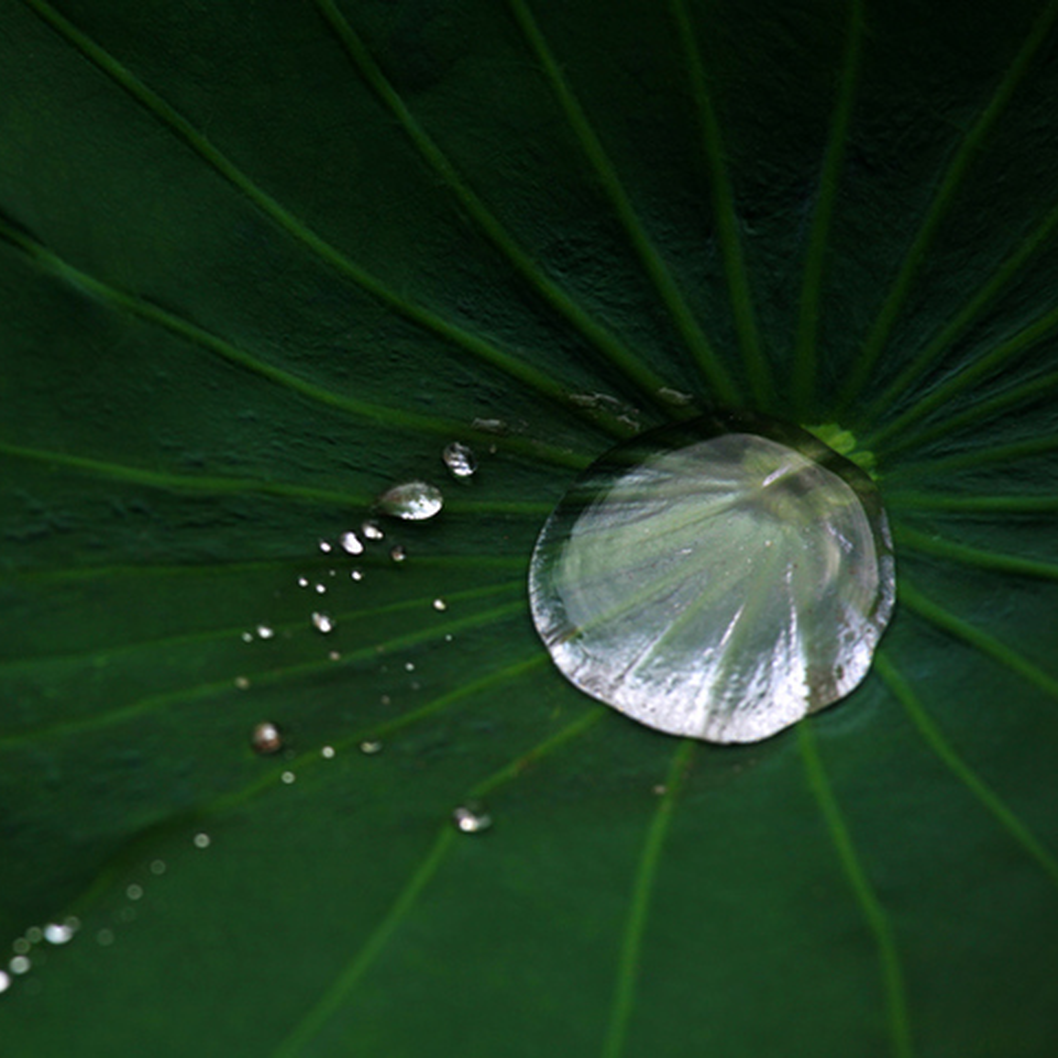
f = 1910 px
More than 3 cm wide: is that true of the glistening water bead near (715, 579)? Return a boolean. true
